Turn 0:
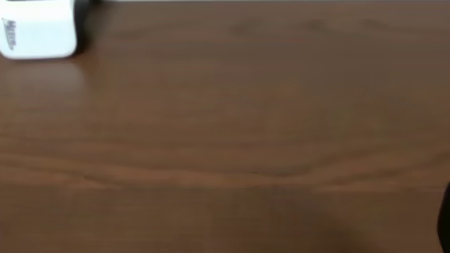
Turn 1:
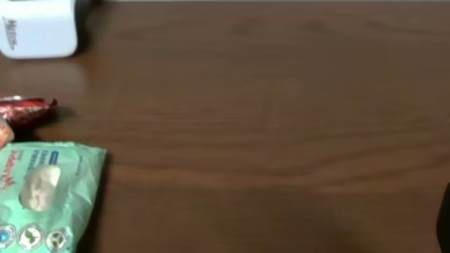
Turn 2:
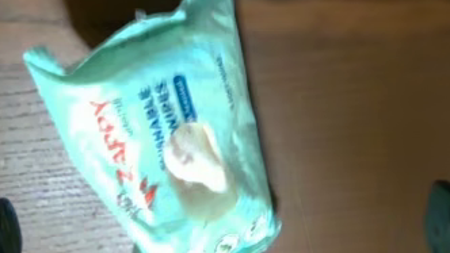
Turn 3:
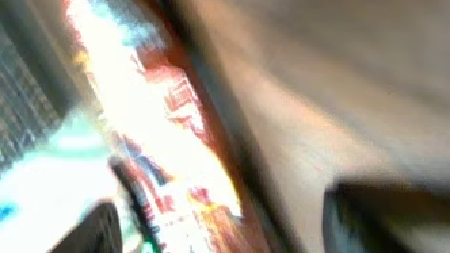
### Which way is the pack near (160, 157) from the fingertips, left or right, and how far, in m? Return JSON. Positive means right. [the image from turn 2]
{"right_m": -0.017}

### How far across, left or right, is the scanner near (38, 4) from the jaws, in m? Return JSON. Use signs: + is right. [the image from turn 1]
{"right_m": -0.181}

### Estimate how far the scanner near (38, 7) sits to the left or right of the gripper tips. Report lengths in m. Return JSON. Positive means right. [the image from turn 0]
{"right_m": -0.180}

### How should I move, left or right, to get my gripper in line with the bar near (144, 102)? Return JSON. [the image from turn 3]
{"value": "left"}

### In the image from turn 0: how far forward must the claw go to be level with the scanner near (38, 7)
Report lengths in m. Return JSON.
{"value_m": 0.366}

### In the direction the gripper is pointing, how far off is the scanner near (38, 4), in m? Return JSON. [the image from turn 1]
{"value_m": 0.368}

